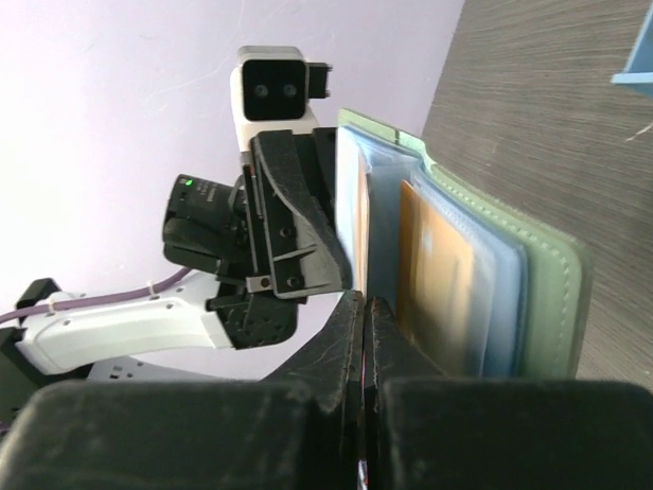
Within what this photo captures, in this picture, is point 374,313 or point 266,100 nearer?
point 374,313

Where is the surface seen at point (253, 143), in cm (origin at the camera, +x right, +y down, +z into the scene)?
(-4.3, -6.1, 28.4)

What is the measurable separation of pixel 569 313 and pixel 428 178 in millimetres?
58

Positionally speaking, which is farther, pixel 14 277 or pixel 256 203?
pixel 14 277

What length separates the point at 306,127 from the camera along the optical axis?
31.2 centimetres

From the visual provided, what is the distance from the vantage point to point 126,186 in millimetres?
750

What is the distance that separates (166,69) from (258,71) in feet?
1.55

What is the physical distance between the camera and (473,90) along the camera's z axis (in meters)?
0.53

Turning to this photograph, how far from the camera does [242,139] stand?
311 millimetres

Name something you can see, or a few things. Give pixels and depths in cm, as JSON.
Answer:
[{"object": "open card holder", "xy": [557, 291], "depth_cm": 8.1}, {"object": "gold-orange card", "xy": [437, 275], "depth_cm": 11.3}]

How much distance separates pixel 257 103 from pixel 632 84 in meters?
0.21

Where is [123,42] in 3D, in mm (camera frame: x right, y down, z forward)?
(-285, -286, 680)

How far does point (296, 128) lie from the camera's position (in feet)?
1.02

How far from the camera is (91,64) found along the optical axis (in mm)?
687

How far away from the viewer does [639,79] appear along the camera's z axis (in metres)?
0.18

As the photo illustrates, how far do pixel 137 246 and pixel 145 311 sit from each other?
1.319 feet

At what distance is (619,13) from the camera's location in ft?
1.00

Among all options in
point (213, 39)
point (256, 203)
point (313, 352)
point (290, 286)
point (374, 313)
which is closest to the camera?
point (313, 352)
